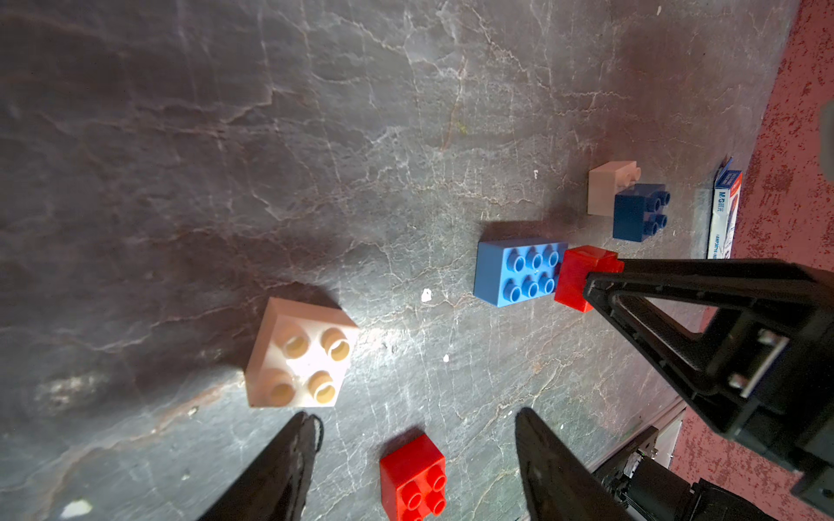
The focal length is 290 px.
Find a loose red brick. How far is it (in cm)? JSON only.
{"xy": [414, 477], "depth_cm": 15.3}
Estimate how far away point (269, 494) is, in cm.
6.8
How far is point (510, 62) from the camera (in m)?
0.157
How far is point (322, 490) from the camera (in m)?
0.145
